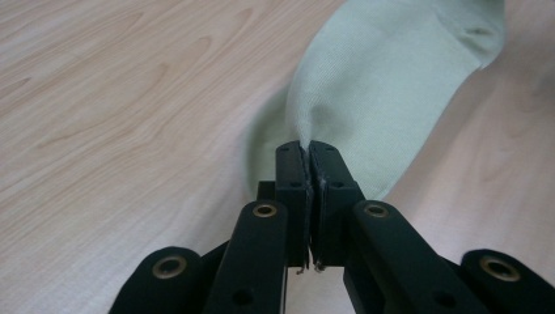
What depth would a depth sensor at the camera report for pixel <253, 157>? 18.0 cm
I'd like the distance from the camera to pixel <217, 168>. 17.6 cm
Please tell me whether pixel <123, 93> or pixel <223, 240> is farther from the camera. pixel <123, 93>
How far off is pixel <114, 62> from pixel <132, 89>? 3.3 cm
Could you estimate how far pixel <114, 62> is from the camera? 21.3 cm
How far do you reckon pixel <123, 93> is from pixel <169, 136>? 5.2 cm
